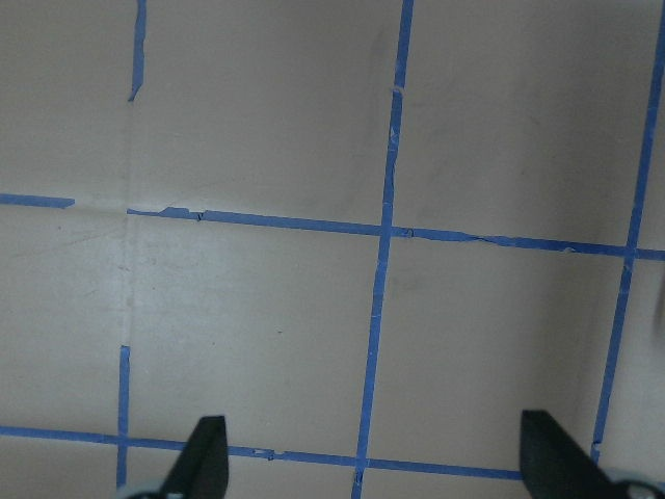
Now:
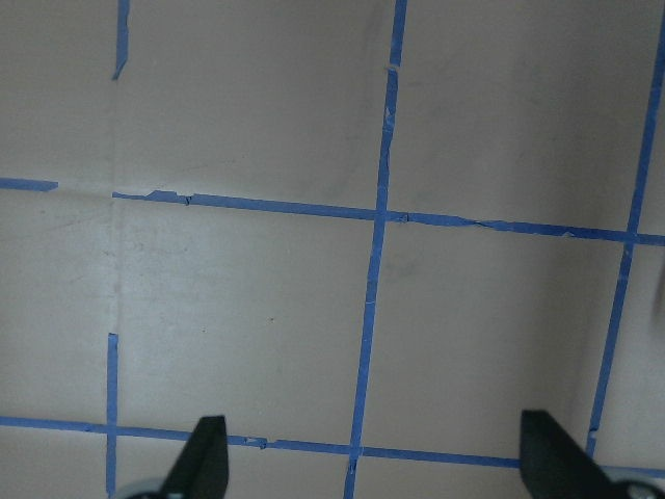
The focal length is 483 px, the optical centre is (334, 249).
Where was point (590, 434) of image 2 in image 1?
[594, 446]
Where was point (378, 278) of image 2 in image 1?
[384, 292]
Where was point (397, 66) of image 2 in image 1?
[401, 87]
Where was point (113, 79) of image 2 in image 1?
[129, 101]
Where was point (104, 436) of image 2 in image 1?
[115, 447]
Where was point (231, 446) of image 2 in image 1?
[239, 457]
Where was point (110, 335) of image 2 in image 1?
[122, 347]
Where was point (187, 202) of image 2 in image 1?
[199, 218]
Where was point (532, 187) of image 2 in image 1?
[533, 204]
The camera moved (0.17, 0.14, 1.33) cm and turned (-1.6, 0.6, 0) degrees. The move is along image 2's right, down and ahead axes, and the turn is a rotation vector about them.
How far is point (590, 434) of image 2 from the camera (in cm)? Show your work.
In image 1: (594, 446)
Lens distortion: small
Without the rotation = (594, 446) rotated by (1.6, -0.6, 0) degrees = (585, 429)
Parallax in x = 585 - 590 = -5 px, too small to triangulate
Depth ≈ 48.9 cm
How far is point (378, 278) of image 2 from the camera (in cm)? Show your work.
In image 1: (384, 292)
Lens distortion: small
Without the rotation = (384, 292) rotated by (1.6, -0.6, 0) degrees = (379, 278)
Parallax in x = 379 - 378 = 1 px, too small to triangulate
Depth ≈ 46.3 cm
